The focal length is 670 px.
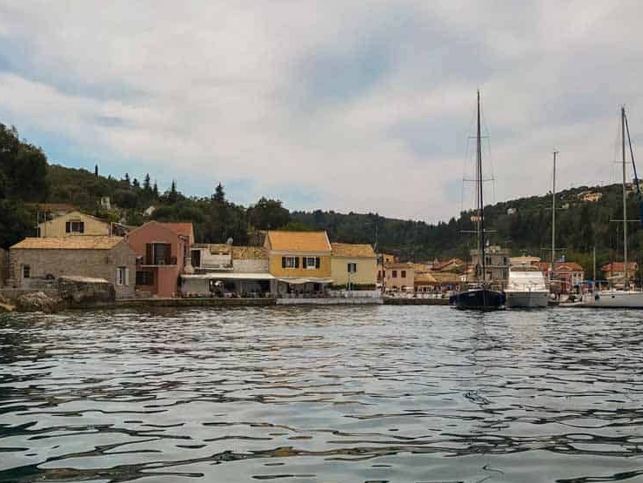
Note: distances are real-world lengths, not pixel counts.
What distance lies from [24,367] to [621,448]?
12969mm

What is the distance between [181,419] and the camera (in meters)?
9.57

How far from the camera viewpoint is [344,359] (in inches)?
685

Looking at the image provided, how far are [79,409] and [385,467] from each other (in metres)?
5.59

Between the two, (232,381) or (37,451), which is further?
(232,381)

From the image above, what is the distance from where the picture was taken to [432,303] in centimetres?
7097

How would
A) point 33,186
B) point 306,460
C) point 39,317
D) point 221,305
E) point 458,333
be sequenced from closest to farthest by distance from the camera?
point 306,460 < point 458,333 < point 39,317 < point 221,305 < point 33,186

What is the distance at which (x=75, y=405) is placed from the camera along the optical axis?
10701mm

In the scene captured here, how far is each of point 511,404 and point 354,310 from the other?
42504 mm

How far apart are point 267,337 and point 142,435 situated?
54.2ft

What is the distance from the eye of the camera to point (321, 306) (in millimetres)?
58524

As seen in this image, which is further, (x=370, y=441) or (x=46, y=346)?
(x=46, y=346)

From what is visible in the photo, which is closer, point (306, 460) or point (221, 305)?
point (306, 460)

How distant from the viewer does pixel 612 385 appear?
12.8 meters

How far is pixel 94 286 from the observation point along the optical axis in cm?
5153

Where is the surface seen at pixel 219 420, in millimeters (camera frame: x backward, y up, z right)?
(-9411, -2537, -1439)

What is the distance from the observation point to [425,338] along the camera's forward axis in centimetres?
2494

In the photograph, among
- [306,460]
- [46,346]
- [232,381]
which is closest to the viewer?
[306,460]

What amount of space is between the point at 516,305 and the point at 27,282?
41.1m

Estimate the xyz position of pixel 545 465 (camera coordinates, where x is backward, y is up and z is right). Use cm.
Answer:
(-699, -237, 238)

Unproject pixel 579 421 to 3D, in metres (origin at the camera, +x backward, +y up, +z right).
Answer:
(-9.33, -2.55, 3.64)

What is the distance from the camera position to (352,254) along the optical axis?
72.6 m

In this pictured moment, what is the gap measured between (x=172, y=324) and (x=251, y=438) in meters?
25.4
